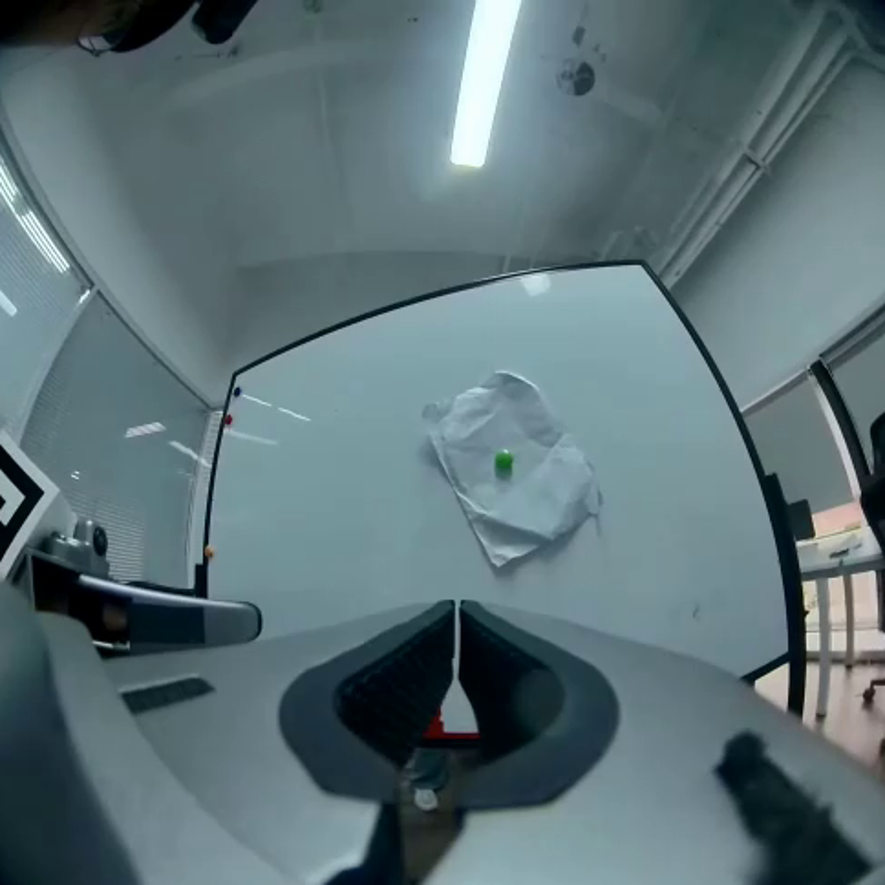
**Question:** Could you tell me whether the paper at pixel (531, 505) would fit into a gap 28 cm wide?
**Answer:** Yep

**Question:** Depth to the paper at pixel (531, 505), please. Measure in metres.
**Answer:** Depth: 0.412 m.

